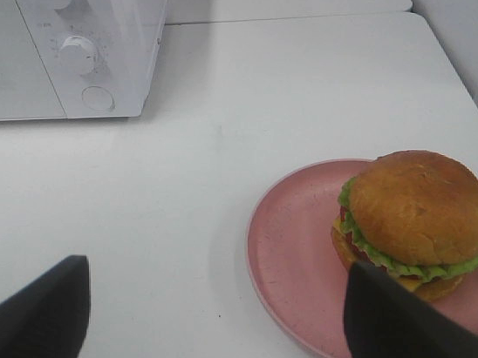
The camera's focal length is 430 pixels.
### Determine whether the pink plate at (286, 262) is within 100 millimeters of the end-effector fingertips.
No.

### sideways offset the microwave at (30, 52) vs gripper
Left 19.7 centimeters.

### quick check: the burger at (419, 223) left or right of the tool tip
Right.

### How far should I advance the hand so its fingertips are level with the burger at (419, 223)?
16.8 centimeters.

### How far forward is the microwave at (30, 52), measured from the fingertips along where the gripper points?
38.9 centimeters.

